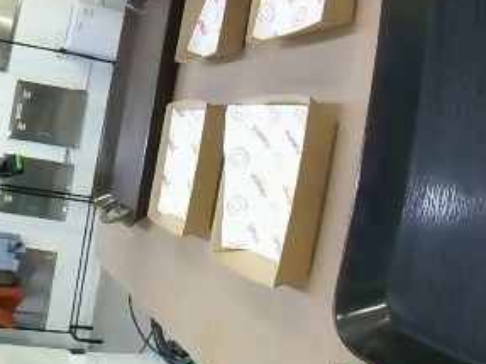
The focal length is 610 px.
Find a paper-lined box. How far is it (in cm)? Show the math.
Position in the image: (190, 151)
Edges: (176, 234), (199, 102)
Span in the image = √((199 − 176)² + (234 − 102)²) = 134 px
Physical span ≈ 14.7 cm
Distance from the camera = focal length × physical span / span in the image = 610 × 14.7 / 134 = 66.9 cm
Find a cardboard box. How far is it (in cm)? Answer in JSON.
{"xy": [292, 266], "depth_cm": 44.9}
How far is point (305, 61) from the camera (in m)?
0.492
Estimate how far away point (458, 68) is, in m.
0.314
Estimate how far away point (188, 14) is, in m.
0.754
